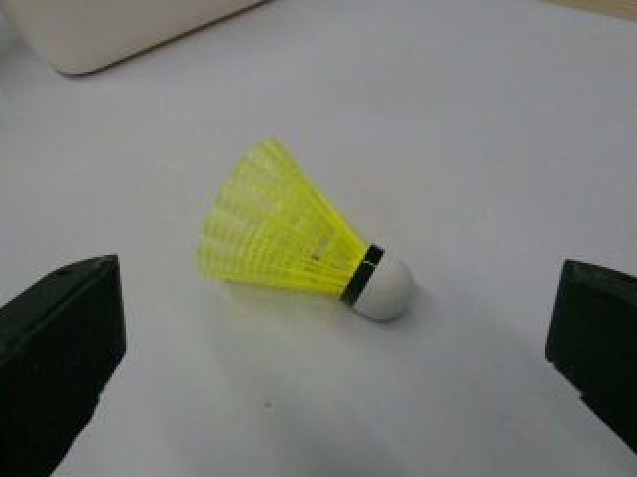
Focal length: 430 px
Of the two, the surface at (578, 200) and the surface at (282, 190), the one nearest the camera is the surface at (282, 190).
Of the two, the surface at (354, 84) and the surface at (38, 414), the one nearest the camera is the surface at (38, 414).
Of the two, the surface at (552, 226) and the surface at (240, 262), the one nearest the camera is the surface at (240, 262).
